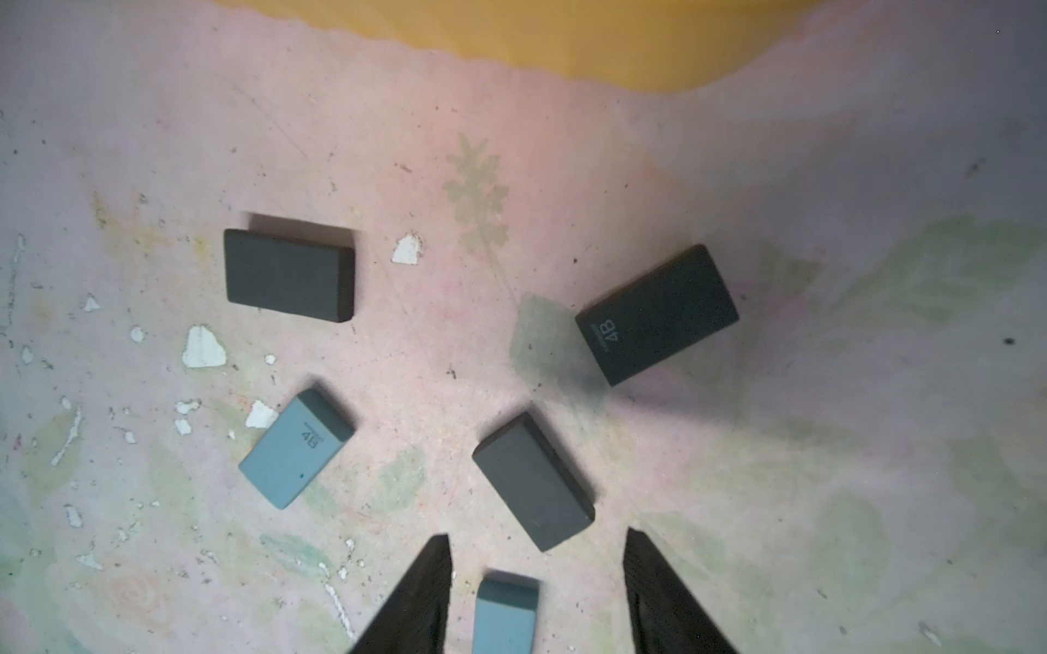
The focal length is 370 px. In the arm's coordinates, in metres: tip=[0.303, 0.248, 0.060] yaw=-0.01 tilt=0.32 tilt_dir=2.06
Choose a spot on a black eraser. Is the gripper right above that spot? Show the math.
Black eraser: pixel (533, 489)
Where the gripper would land: (546, 469)
Error right in the picture ≈ -0.004 m
Error up in the picture ≈ -0.007 m
Picture right, in the arm's axes = (cos(yaw), sin(yaw)) = (cos(-0.01), sin(-0.01)) = (1.000, -0.010)
Picture up, in the arm's axes = (-sin(yaw), cos(yaw)) = (0.010, 1.000)
Move = error right * picture right + error up * picture up = -0.004 * (1.000, -0.010) + (-0.007) * (0.010, 1.000) = (-0.004, -0.007) m
Target = tip + move = (0.303, 0.248) + (-0.004, -0.007) = (0.299, 0.241) m
Distance to move = sqrt((-0.004)^2 + (-0.007)^2) = 0.008 m
Lined up (within 0.02 m)? 0.008 < 0.02, so yes
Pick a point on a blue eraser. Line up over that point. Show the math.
Blue eraser: pixel (505, 614)
Where the gripper would land: (546, 469)
Error right in the picture ≈ -0.015 m
Error up in the picture ≈ -0.061 m
Picture right, in the arm's axes = (cos(yaw), sin(yaw)) = (cos(-0.01), sin(-0.01)) = (1.000, -0.010)
Picture up, in the arm's axes = (-sin(yaw), cos(yaw)) = (0.010, 1.000)
Move = error right * picture right + error up * picture up = -0.015 * (1.000, -0.010) + (-0.061) * (0.010, 1.000) = (-0.016, -0.061) m
Target = tip + move = (0.303, 0.248) + (-0.016, -0.061) = (0.287, 0.187) m
Distance to move = sqrt((-0.016)^2 + (-0.061)^2) = 0.063 m
Lined up to begin with (within 0.02 m)? 0.063 >= 0.02, so no
